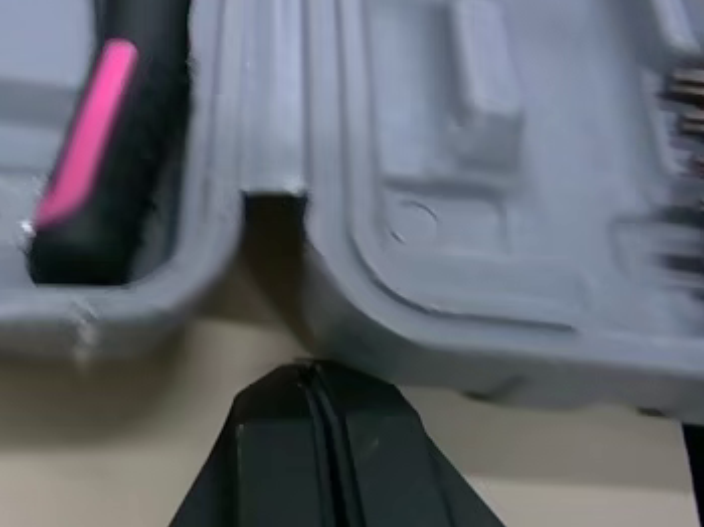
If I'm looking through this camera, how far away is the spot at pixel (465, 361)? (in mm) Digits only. 92
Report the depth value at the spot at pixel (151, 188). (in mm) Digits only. 97
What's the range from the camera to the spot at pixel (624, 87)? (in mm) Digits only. 136
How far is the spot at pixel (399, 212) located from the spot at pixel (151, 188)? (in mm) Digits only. 33
